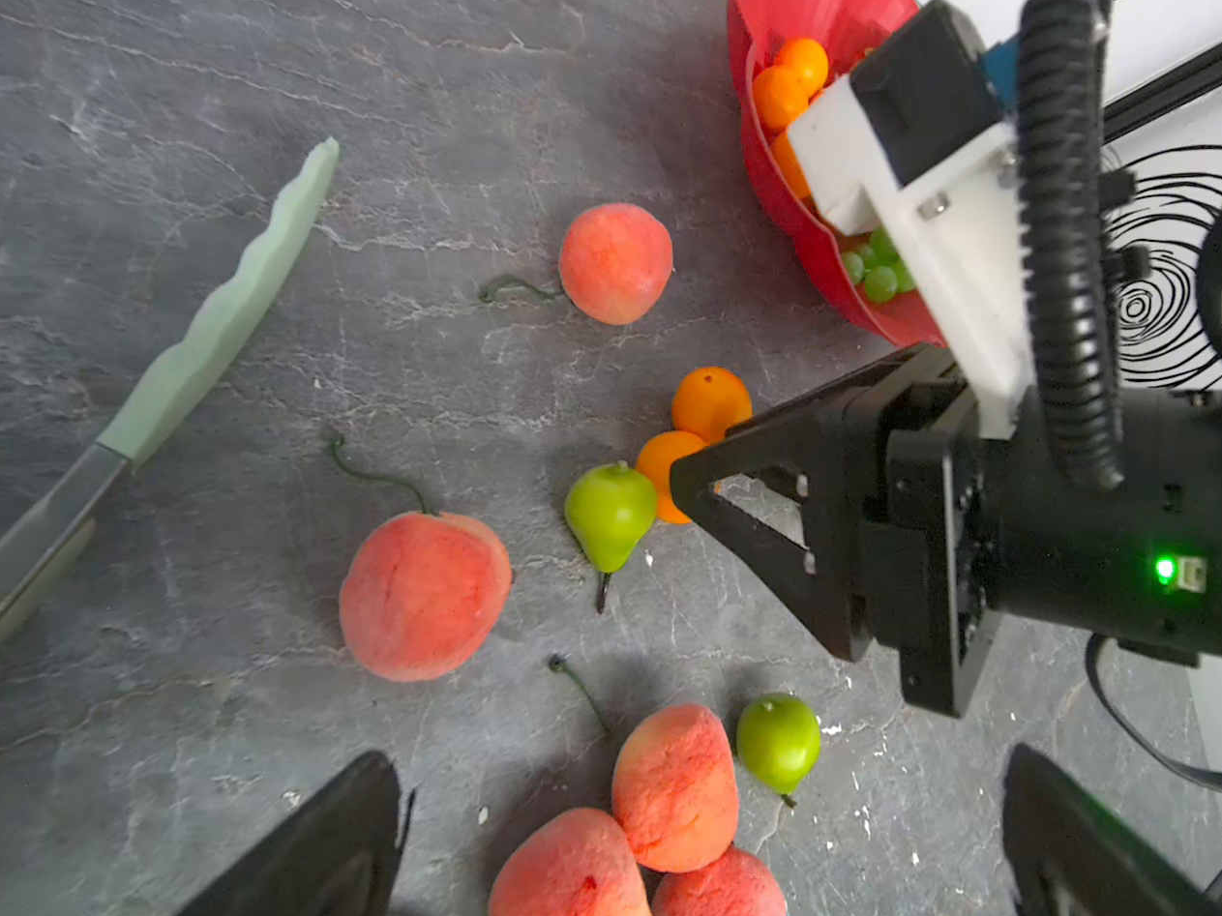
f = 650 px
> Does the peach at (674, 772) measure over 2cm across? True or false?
True
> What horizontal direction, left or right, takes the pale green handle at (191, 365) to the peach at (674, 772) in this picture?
right
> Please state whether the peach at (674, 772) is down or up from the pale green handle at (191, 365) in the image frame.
down
